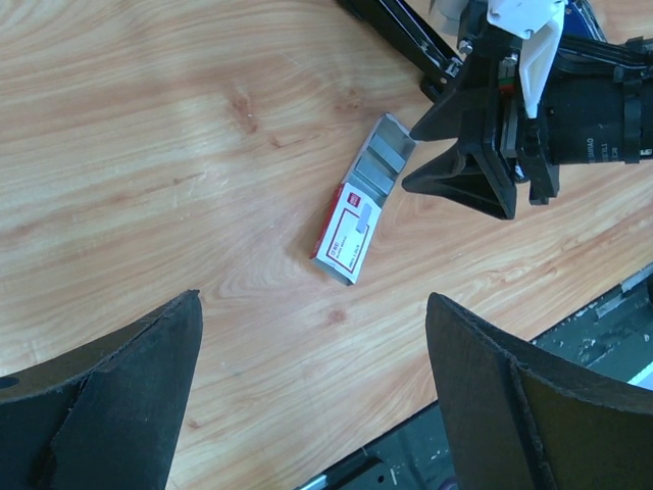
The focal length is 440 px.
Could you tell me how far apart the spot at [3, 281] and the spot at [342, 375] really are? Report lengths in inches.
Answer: Around 9.6 in
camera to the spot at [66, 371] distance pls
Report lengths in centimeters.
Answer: Around 7.9 cm
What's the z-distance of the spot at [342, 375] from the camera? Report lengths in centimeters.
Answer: Around 35.7 cm
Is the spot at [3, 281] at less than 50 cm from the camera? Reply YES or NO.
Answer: YES
